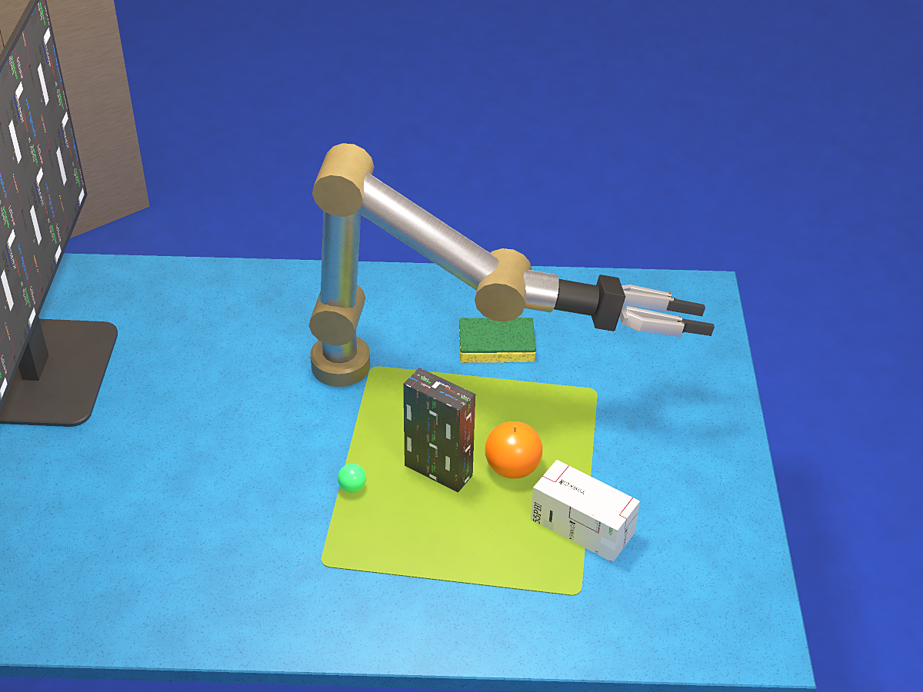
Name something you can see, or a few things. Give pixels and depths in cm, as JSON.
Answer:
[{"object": "box", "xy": [584, 510], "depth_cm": 178.4}, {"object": "ball", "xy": [351, 477], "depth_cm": 186.1}]

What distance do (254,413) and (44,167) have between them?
0.468m

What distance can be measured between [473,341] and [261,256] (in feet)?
4.282

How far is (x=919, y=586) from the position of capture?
2.588 m

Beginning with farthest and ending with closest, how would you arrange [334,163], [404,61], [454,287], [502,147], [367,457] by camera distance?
[404,61]
[502,147]
[454,287]
[367,457]
[334,163]

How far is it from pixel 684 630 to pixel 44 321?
1085mm

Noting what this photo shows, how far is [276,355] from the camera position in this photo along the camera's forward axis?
208.8cm

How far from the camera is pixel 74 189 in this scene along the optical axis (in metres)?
2.127

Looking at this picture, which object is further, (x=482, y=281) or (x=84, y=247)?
(x=84, y=247)

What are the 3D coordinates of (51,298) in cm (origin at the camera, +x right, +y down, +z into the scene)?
(-65.2, -7.5, 217.4)

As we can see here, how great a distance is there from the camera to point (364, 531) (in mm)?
1838

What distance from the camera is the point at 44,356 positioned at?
2048 mm

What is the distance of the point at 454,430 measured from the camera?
1810mm

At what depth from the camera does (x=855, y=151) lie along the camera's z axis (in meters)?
3.628

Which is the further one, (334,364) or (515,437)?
(334,364)

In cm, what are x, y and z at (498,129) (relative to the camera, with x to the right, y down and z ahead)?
(9.8, -58.3, 367.5)

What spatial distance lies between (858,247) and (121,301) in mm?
1912

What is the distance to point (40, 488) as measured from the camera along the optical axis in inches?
74.25
